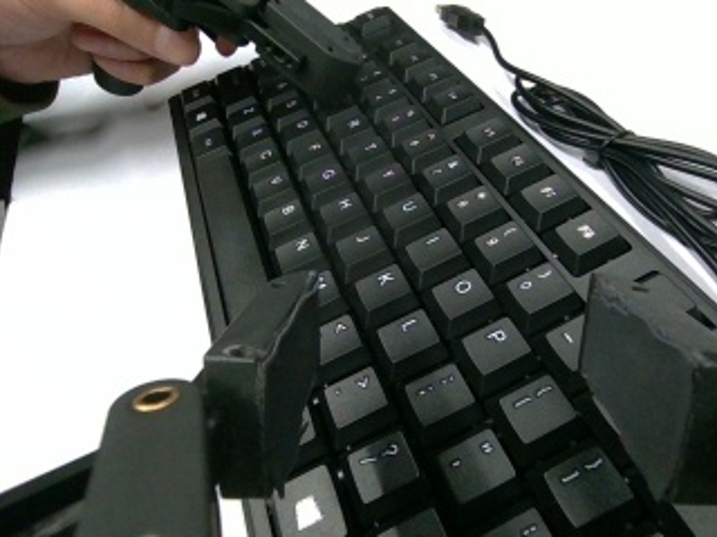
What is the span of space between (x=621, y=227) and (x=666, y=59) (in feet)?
0.42

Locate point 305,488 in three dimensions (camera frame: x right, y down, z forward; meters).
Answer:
(-0.012, 0.052, 0.116)

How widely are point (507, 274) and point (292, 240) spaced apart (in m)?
0.07

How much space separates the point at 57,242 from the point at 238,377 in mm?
204

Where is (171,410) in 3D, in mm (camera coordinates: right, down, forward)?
(-24, 18, 65)

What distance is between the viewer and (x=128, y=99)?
304 millimetres

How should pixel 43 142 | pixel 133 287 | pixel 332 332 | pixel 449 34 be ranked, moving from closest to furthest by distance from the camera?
1. pixel 332 332
2. pixel 133 287
3. pixel 449 34
4. pixel 43 142

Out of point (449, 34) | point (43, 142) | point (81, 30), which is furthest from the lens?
point (43, 142)

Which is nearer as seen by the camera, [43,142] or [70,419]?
[70,419]

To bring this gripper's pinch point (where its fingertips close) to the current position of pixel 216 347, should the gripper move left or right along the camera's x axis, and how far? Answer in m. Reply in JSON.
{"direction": "left", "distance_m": 0.039}

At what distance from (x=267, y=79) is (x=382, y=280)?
0.482 ft

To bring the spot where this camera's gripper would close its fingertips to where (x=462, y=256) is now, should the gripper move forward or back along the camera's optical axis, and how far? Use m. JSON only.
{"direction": "forward", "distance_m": 0.033}

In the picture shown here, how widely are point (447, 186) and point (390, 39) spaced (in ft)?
0.39

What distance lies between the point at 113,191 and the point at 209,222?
0.09m

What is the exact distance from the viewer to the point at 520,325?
0.420 ft

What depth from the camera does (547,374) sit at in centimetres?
11.8

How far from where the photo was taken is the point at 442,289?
0.453 feet

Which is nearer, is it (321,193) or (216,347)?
(216,347)

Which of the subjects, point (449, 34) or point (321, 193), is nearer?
point (321, 193)

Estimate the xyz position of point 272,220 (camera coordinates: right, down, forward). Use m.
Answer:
(-0.030, -0.017, 0.177)

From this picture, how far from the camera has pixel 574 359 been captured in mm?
115

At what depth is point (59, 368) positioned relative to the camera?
7.24 inches

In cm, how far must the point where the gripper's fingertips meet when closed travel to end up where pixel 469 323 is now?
2.5

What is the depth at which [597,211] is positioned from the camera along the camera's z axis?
0.14 metres

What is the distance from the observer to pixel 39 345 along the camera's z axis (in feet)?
0.64

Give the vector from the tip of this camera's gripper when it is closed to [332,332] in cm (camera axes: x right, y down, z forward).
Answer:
(-2.6, 1.2, 2.9)

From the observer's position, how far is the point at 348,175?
189 mm
